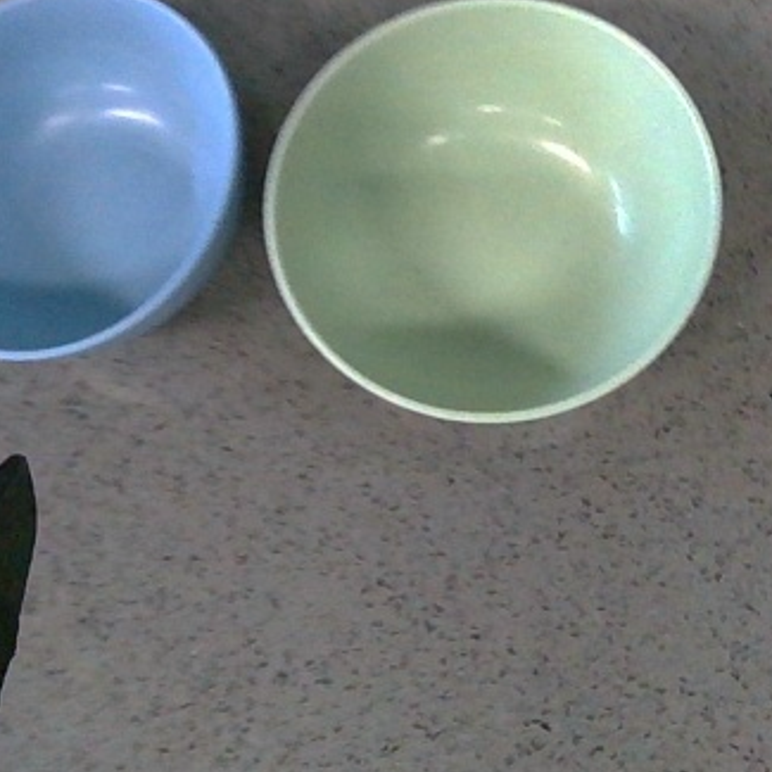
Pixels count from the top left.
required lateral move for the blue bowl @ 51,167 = left
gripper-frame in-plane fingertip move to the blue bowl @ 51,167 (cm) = 11.3 left, 7.6 down
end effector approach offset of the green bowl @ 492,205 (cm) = 22.0
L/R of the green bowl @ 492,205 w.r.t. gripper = right
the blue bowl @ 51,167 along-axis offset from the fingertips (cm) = 25.5
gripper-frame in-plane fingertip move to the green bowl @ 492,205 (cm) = 5.0 right, 7.5 down
